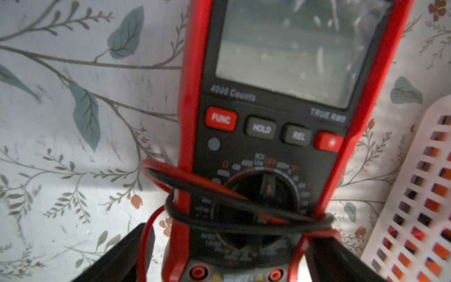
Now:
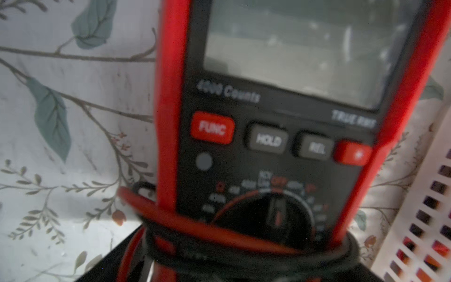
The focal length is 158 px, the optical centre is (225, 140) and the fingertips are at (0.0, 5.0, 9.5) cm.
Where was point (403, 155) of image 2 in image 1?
[388, 153]
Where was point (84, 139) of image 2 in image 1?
[111, 133]
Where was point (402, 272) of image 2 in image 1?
[386, 257]
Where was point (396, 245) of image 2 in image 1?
[382, 234]
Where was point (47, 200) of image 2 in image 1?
[78, 184]
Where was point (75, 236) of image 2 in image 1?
[99, 217]
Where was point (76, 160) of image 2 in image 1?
[104, 150]
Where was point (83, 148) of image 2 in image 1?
[110, 141]
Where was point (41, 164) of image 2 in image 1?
[75, 153]
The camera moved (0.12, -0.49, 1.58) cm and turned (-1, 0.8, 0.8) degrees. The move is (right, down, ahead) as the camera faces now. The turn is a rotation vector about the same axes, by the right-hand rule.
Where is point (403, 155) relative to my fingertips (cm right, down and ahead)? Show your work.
Same point in image 1: (388, 153)
Lens distortion: small
Without the rotation = (388, 153) rotated by (1, -0.8, -0.8) degrees = (383, 148)
Shift in x = 383 - 403 = -20 px
Pixels from centre = 383 - 225 = 158 px
Depth = (focal length * move right - pixels from centre * move ahead) / shift = (158 * 0.12 - 158 * 1.58) / (-20) = (18.96 - 249.64) / (-20) = -230.68 / (-20) = 11.5 cm
Right of the camera = (x - centre x) * depth / focal length = (403 - 225) * 11.5 / 158 = 13.0 cm
Down from the camera = (y - centre y) * depth / focal length = (155 - 140) * 11.5 / 158 = 1.1 cm
From the fingertips = (right, down, depth) - fingertips = (13.0, 1.1, 11.5) - (0.0, 5.0, 9.5) = (13.0, -3.9, 2.0) cm
Is that point where the fingertips would close? no
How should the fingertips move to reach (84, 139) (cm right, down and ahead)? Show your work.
Same point in image 1: (111, 133)
Lens distortion: small
Without the rotation = (111, 133) rotated by (1, -0.8, -0.8) degrees = (107, 132)
Shift in x = 107 - 84 = 23 px
Pixels from centre = 107 - 225 = -118 px
Depth = (focal length * move right - pixels from centre * move ahead) / shift = (158 * 0.12 - (-118) * 1.58) / 23 = (18.96 - (-186.44)) / 23 = 205.4 / 23 = 8.9 cm
Right of the camera = (x - centre x) * depth / focal length = (84 - 225) * 8.9 / 158 = -7.9 cm
Down from the camera = (y - centre y) * depth / focal length = (139 - 140) * 8.9 / 158 = -0.1 cm
From the fingertips = (right, down, depth) - fingertips = (-7.9, -0.1, 8.9) - (0.0, 5.0, 9.5) = (-7.9, -5.1, -0.6) cm
Is that point where the fingertips would close? no
